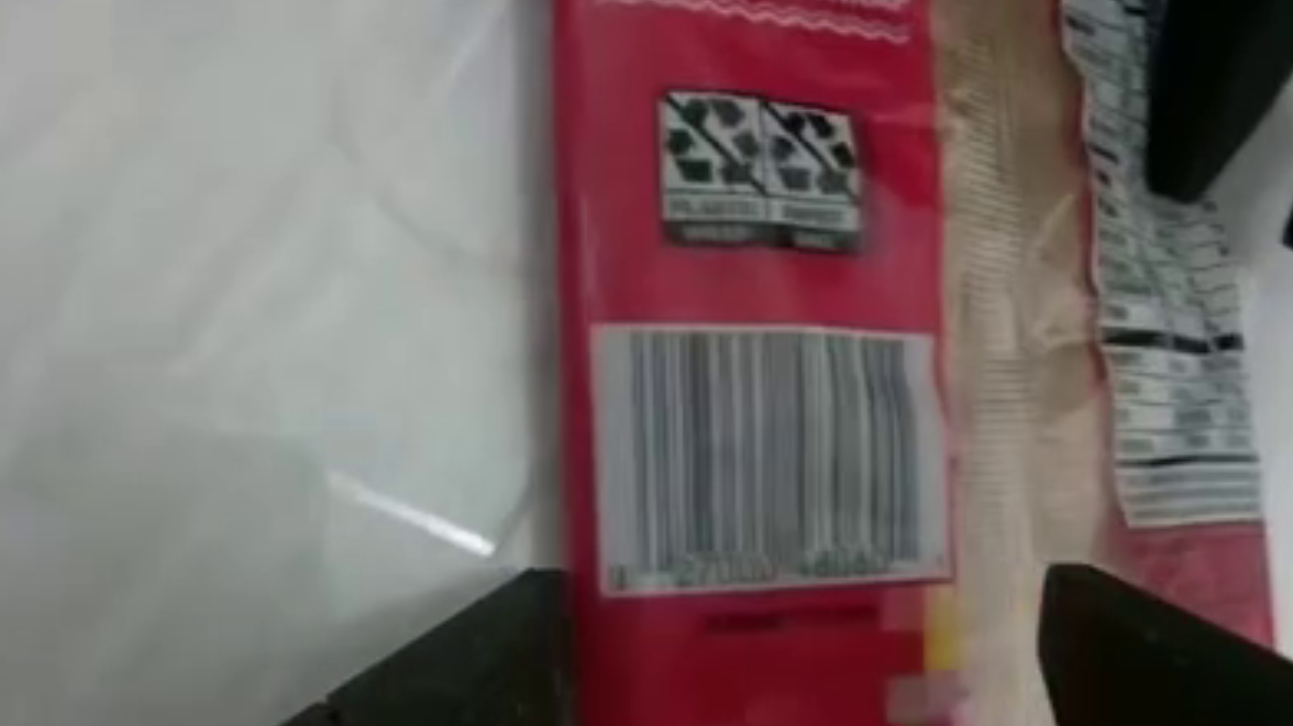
the barcode at <770, 424> grasp width (cm) = 2.7
